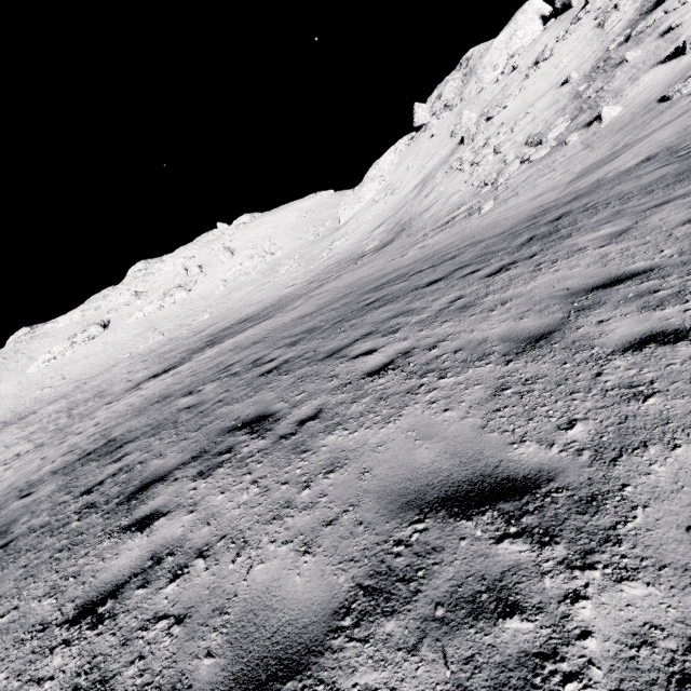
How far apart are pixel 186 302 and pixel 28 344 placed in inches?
1280

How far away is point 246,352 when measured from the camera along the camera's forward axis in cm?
1309

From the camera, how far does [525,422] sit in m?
2.93

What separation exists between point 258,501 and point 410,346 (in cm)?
342

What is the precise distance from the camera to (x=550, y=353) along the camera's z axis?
377cm

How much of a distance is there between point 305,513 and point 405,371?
8.23 feet

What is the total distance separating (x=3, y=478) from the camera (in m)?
18.3

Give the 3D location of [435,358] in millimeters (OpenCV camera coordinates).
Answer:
(1284, 192, 4922)

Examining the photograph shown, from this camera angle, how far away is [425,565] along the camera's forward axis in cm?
213

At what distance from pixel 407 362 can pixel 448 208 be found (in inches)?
978

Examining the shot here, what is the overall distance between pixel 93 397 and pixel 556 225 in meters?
37.6

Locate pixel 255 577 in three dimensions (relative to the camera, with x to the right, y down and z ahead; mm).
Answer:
(-684, 1758, 2623)

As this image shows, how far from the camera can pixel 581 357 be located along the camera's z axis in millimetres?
3447

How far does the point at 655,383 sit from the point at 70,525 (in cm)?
744

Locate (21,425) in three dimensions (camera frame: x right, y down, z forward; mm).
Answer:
(-33601, 8330, 35781)

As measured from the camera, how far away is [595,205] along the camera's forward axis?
9.36 m

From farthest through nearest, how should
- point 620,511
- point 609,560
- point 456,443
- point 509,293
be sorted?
1. point 509,293
2. point 456,443
3. point 620,511
4. point 609,560

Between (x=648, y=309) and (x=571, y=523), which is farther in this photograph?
(x=648, y=309)

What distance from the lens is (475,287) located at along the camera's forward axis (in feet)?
24.1

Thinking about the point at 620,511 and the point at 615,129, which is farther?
the point at 615,129

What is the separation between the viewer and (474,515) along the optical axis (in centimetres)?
231

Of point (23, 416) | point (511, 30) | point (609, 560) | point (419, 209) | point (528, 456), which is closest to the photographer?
point (609, 560)

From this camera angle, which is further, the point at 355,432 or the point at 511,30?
the point at 511,30
